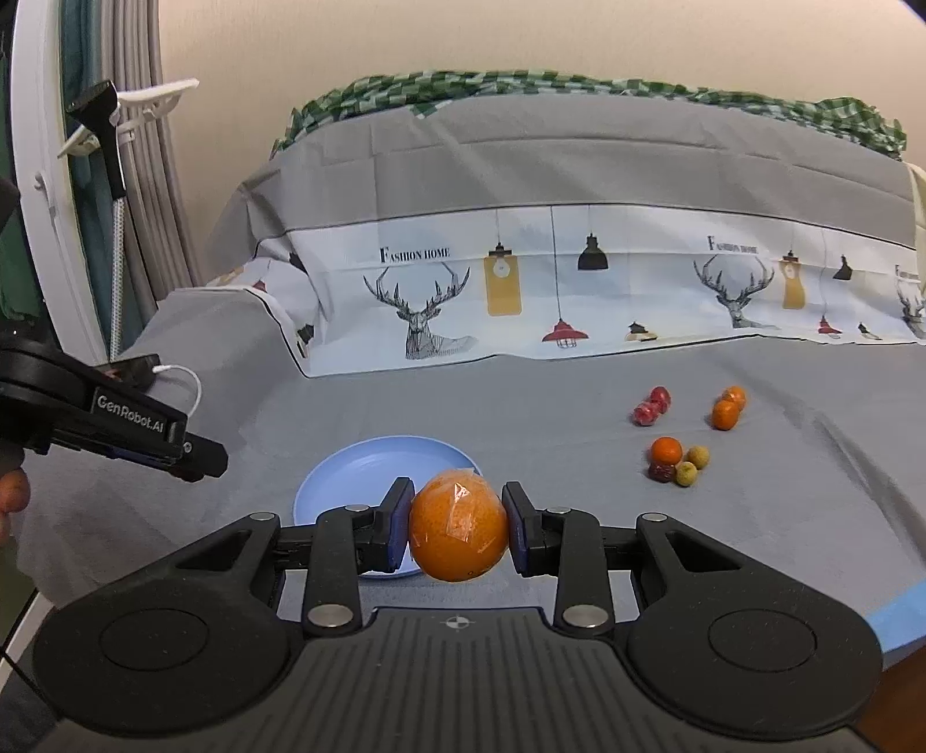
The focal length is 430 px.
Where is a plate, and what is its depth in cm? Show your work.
Position in the image: (359, 470)
Edge pixels: (296, 495), (455, 447)
Size in the image = sqrt((455 - 296)^2 + (495 - 447)^2) = 166 px
True size ≈ 18.3 cm
Depth = focal length * true size / size in the image = 430 * 18.3 / 166 = 47.4 cm
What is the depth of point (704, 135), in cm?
62.4
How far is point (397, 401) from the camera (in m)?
0.617
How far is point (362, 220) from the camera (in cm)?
74.0
